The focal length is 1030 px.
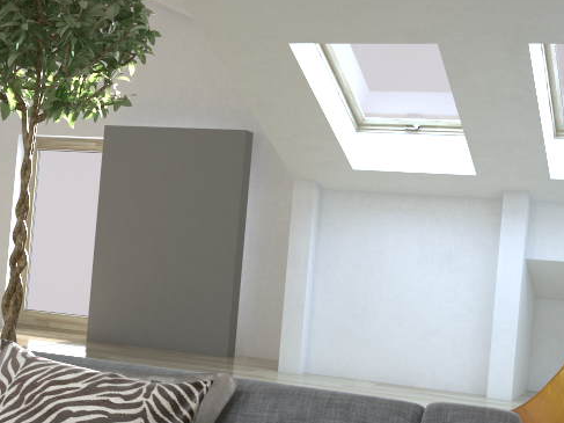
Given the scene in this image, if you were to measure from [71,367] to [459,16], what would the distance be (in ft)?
16.0

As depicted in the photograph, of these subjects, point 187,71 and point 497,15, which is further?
point 187,71

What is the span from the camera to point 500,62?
6.85m

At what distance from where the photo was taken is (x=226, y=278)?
10111mm

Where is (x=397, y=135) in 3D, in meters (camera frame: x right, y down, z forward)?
(0.97, -0.64, 8.65)

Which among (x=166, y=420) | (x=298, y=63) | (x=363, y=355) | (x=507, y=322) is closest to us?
(x=166, y=420)

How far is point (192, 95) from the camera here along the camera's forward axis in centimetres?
1075

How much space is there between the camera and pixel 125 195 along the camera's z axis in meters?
10.6

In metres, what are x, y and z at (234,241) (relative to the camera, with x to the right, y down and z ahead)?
(-0.47, 0.30, 10.11)

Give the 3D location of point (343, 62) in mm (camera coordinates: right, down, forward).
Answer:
(473, -1149, 7990)

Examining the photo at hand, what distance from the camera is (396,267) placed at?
8.96 metres

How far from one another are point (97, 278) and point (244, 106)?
2342 mm

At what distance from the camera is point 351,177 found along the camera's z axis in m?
8.92

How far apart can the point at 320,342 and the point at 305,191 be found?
1.35m

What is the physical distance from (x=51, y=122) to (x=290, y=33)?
5.01 metres

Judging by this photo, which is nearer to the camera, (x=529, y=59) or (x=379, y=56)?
(x=529, y=59)

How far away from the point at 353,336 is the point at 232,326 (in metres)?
1.55

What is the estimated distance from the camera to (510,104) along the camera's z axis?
7.31 meters

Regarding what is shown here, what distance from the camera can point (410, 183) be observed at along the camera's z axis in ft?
28.8

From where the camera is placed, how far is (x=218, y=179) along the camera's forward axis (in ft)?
33.5

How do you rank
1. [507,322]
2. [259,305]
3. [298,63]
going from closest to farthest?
[298,63]
[507,322]
[259,305]

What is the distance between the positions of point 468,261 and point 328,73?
2066 millimetres
